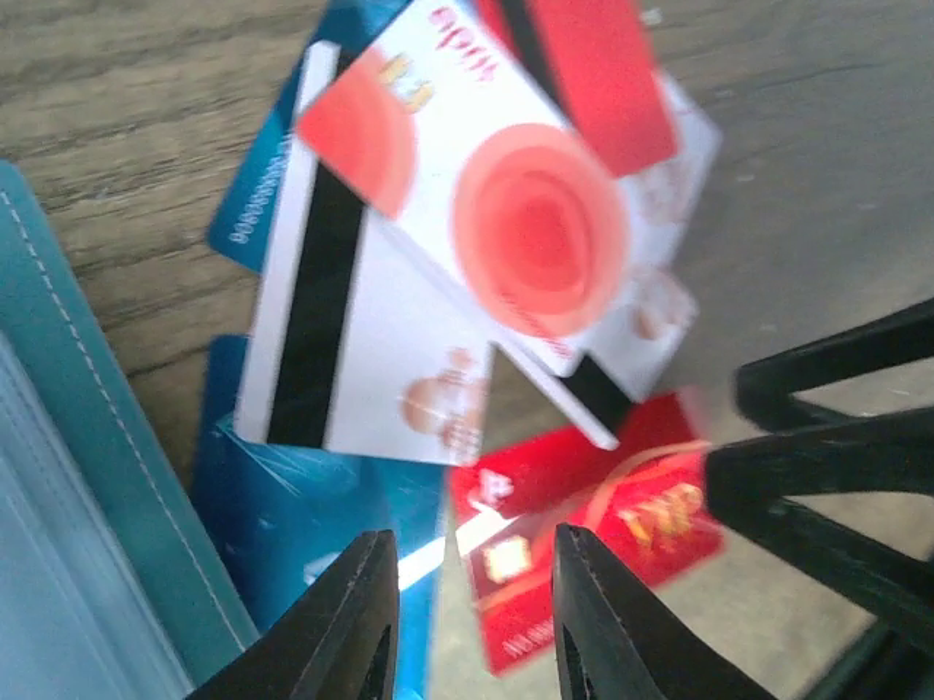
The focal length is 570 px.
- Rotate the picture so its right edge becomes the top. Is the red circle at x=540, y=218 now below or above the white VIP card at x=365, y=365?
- Above.
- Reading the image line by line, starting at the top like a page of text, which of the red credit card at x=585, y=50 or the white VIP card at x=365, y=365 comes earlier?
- The red credit card.
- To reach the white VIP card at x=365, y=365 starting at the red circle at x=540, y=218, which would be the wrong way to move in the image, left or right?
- Right.
